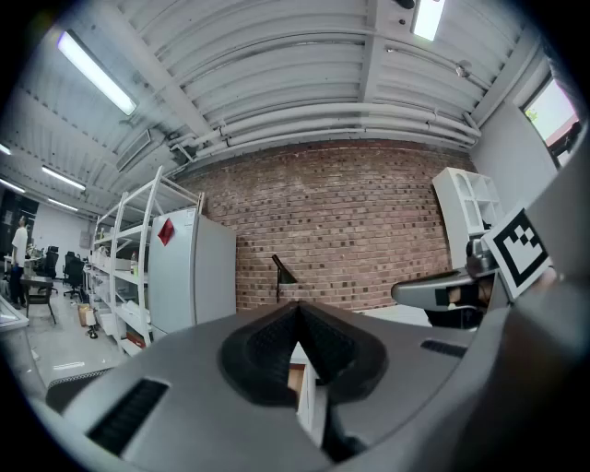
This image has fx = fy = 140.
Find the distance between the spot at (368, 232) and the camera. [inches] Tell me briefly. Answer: 45.8 inches, roughly.
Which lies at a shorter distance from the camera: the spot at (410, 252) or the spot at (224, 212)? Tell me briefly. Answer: The spot at (410, 252), by the look of it.
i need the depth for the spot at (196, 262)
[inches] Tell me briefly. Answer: 30.0 inches.
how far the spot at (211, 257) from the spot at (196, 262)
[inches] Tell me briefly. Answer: Roughly 5.7 inches.
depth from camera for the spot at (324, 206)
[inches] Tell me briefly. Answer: The camera is 50.0 inches from the spot at (324, 206).
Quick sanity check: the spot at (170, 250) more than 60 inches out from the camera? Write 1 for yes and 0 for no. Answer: 0
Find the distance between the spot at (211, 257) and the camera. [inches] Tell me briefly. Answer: Around 35.7 inches.
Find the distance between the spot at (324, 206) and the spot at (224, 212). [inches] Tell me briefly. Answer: Estimated: 42.1 inches.
